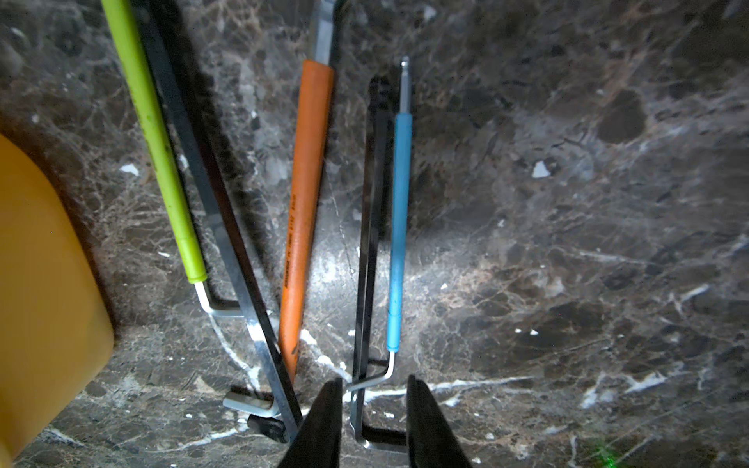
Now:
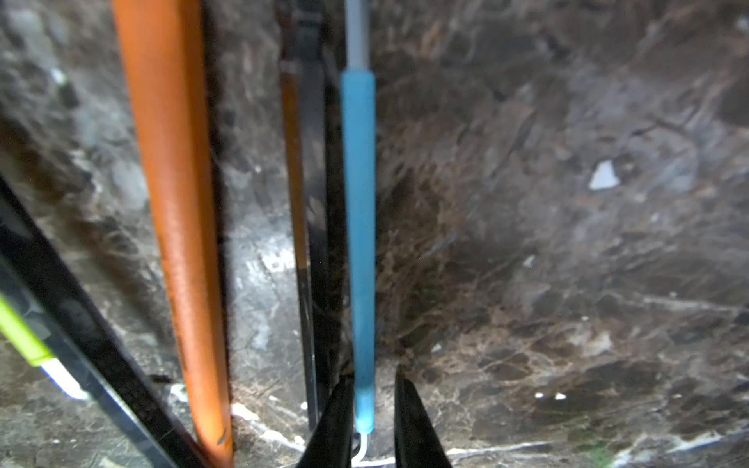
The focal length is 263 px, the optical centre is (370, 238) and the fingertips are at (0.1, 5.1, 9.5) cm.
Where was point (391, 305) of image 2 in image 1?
[415, 253]
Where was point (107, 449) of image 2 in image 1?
[204, 367]
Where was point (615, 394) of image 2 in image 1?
[574, 332]
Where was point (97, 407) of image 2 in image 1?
[209, 328]
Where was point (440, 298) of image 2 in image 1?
[446, 248]
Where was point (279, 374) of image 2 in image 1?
[336, 305]
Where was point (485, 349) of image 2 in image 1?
[477, 288]
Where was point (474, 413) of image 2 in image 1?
[471, 345]
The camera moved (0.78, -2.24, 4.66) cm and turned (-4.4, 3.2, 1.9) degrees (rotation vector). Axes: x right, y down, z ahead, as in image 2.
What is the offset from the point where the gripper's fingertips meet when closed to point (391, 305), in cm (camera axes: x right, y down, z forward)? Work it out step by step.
In image 1: (415, 253)
Lens distortion: small
Without the rotation = (415, 253) rotated by (4.4, -3.2, -1.9) degrees = (400, 232)
Parallax in y = 232 - 305 = -73 px
Pixels from centre = 232 - 238 = -6 px
Depth = (focal length * move down - pixels from centre * move ahead) / parallax = (263 * (-2.24) - (-6) * 4.66) / (-73) = (-589.12 - (-27.96)) / (-73) = -561.16 / (-73) = 7.7 cm
Right of the camera ≈ 0.6 cm
Down from the camera ≈ 1.8 cm
Offset = (right, down, depth) - fingertips = (0.6, 1.8, 7.7) - (0.1, 5.1, 9.5) = (0.5, -3.3, -1.8) cm
Would closing now pinch that exact spot? no
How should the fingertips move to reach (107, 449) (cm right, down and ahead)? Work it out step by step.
In image 1: (204, 367)
Lens distortion: small
Without the rotation = (204, 367) rotated by (4.4, -3.2, -1.9) degrees = (193, 353)
Parallax in y = 353 - 449 = -96 px
Pixels from centre = 353 - 238 = 115 px
Depth = (focal length * move down - pixels from centre * move ahead) / parallax = (263 * (-2.24) - 115 * 4.66) / (-96) = (-589.12 - 535.9) / (-96) = -1125.02 / (-96) = 11.7 cm
Right of the camera ≈ -11.8 cm
Down from the camera ≈ 8.8 cm
Offset = (right, down, depth) - fingertips = (-11.8, 8.8, 11.7) - (0.1, 5.1, 9.5) = (-11.9, 3.7, 2.2) cm
Would closing now pinch that exact spot? no
